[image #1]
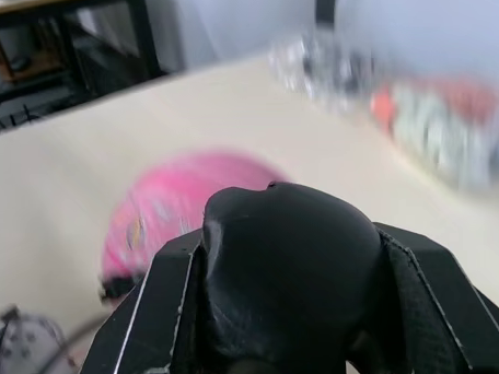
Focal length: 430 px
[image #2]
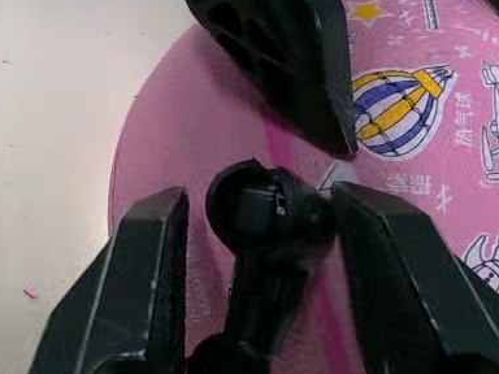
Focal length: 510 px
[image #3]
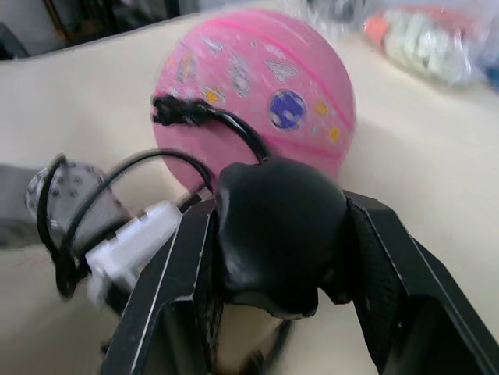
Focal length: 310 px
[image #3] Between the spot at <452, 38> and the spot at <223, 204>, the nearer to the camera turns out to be the spot at <223, 204>.
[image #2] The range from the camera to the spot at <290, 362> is 10.7 centimetres.
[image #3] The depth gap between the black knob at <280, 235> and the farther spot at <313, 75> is 14.6 centimetres.
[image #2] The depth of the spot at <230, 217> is 9.4 centimetres.
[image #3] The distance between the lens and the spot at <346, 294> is 7.3 centimetres.
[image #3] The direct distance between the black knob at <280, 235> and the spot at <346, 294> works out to 2.3 centimetres.
